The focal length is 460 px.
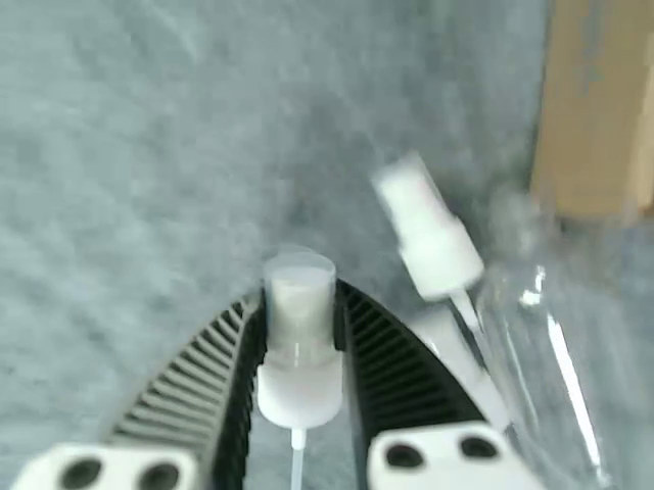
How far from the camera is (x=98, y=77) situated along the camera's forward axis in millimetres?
156

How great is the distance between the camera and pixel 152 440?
0.081 metres

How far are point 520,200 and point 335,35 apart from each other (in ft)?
0.279

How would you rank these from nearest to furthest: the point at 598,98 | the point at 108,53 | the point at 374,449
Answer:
1. the point at 374,449
2. the point at 598,98
3. the point at 108,53

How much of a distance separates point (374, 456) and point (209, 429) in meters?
0.030

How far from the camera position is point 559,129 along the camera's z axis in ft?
0.457

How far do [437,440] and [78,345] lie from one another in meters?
0.136

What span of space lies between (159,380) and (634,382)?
0.163 metres

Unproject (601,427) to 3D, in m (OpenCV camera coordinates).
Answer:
(0.100, 0.065, 0.167)

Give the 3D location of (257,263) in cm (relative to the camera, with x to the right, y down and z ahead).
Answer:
(-2.4, 0.6, 16.1)

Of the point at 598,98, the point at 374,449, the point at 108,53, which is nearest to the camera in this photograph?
the point at 374,449

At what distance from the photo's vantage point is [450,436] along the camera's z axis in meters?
0.077

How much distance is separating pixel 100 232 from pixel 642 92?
163mm

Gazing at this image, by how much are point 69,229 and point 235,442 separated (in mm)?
111

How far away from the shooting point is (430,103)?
0.518 feet

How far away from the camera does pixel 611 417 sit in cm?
16.7

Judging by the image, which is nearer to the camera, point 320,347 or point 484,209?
point 320,347

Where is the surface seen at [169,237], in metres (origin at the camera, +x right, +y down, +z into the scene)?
(-0.054, -0.003, 0.160)

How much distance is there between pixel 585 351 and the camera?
0.165m

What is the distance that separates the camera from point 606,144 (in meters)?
0.117

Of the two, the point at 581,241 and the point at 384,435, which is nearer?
the point at 384,435

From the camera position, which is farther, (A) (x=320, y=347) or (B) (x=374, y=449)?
(A) (x=320, y=347)

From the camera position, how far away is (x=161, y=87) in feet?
0.514
